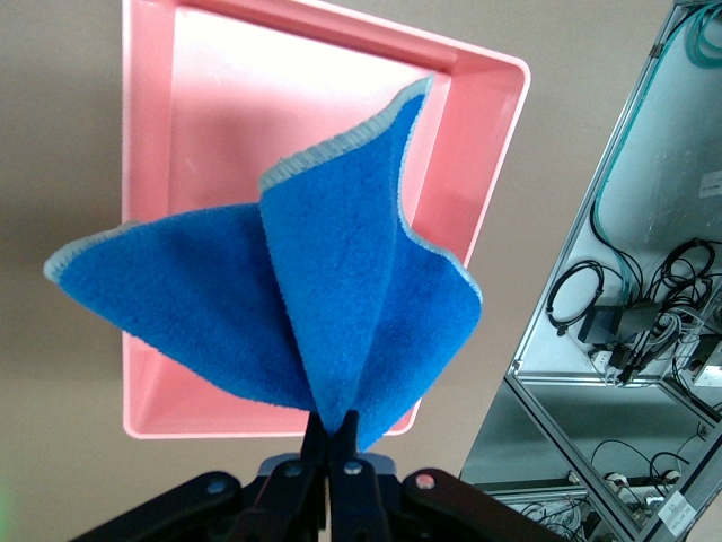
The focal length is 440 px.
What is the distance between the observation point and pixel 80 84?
0.310 meters

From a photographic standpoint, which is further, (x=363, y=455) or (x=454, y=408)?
(x=454, y=408)

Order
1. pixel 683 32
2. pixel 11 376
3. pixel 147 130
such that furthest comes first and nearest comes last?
1. pixel 683 32
2. pixel 11 376
3. pixel 147 130

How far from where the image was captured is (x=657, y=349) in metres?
1.554

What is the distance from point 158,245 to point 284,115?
22.5 cm

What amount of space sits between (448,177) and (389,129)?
22.9 centimetres

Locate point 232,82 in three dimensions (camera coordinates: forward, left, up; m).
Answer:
(0.331, 0.100, 0.145)

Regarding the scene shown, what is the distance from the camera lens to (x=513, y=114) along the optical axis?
29.3 centimetres

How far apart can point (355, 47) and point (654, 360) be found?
1779 millimetres

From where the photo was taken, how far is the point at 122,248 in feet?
0.509

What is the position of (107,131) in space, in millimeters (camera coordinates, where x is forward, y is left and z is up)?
(327, 194, 107)

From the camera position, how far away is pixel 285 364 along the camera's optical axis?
6.27 inches

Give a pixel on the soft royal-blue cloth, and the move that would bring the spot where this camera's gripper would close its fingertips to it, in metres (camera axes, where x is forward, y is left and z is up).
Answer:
[299,299], offset (-0.018, 0.011, 0.051)

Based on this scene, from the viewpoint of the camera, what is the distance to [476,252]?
45.4 cm

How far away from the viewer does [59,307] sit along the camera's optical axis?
378 mm

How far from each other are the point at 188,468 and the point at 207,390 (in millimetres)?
167

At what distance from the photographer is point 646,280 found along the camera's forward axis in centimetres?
144.5

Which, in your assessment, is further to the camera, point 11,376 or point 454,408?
point 454,408

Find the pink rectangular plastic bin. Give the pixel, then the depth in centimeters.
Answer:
(474, 158), 33.5 centimeters
